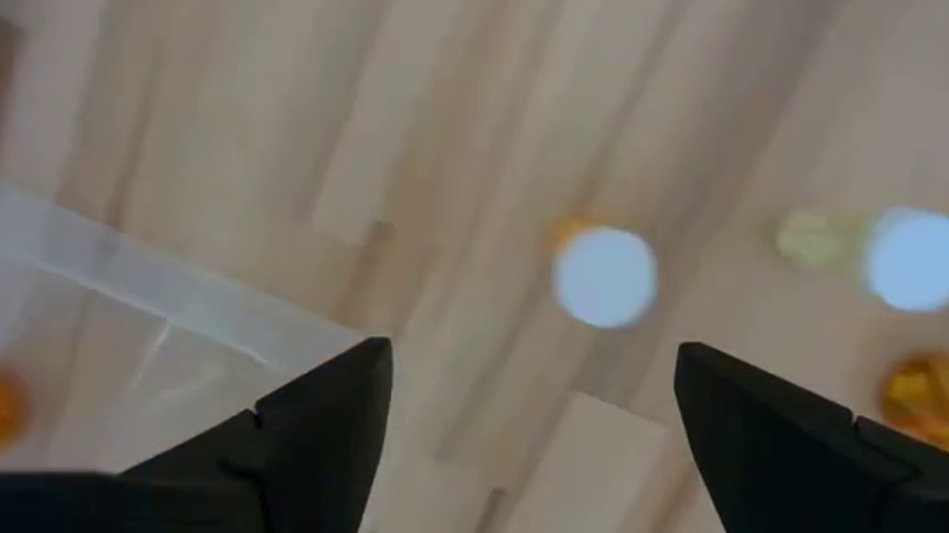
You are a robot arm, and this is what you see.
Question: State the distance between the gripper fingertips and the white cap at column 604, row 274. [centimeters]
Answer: approx 4.5 centimeters

